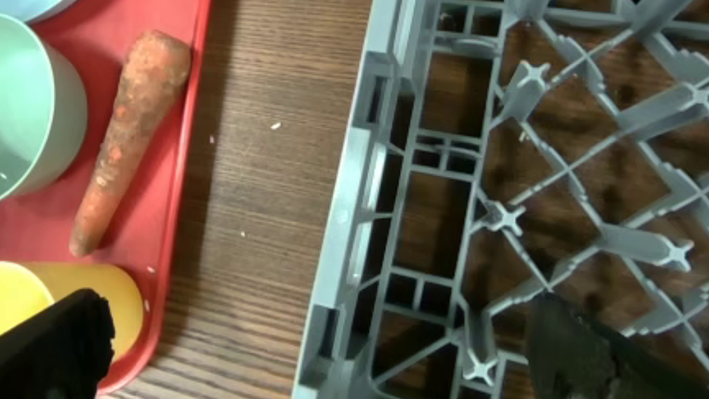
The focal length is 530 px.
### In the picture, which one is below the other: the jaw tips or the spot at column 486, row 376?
the spot at column 486, row 376

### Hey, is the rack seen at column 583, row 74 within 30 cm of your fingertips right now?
yes

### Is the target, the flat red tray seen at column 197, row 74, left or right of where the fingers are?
left

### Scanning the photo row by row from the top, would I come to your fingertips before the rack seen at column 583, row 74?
no

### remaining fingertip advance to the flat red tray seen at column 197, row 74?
9.0 in

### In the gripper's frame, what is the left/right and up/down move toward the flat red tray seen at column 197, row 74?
2.8 in to the left / 1.4 in down

